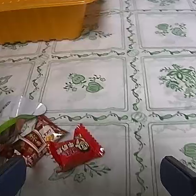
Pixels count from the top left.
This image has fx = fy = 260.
How much further from the lens than the green-patterned cloth at x=181, y=79 is the orange tray at x=10, y=27 (centimetres)? Return JSON.
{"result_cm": 3.7}
Give me the direct distance from the green-patterned cloth at x=181, y=79 to the spot at pixel x=165, y=152. [centimetres] Return JSON.
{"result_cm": 8.6}
Which one is deeper in the image, the spot at pixel x=143, y=70 or the brown-red candy at x=34, y=142? Return JSON.
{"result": "spot at pixel x=143, y=70"}
Is the spot at pixel x=37, y=76 nearer to the camera than the red candy at x=76, y=151, or the other way round? Return JSON.
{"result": "red candy at x=76, y=151"}
Give me the range from the camera to the spot at pixel x=118, y=148. [centimetres] Return JSON.
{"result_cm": 20.3}
Which is further off, the spot at pixel x=165, y=152 or the spot at pixel x=80, y=43? Return JSON.
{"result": "spot at pixel x=80, y=43"}
Next, the distance between the red candy at x=76, y=151 and the brown-red candy at x=34, y=142. [centimetres] Return JSON.
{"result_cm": 3.6}
how far away is the orange tray at x=10, y=27 from the spot at pixel x=37, y=76
[centimetres] Return JSON.
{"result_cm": 7.3}
